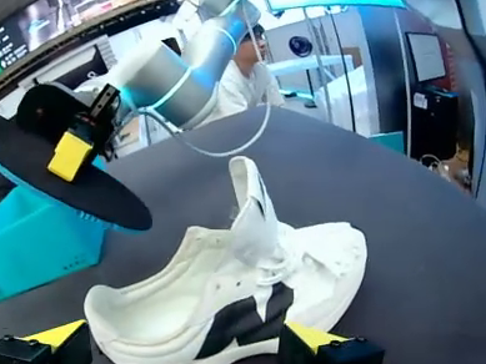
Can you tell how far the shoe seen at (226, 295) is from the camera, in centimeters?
~17.8 cm.

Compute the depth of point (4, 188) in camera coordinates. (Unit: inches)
~45.8 in.

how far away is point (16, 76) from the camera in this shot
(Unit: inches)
~173.3 in.

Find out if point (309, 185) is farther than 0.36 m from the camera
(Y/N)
Y.

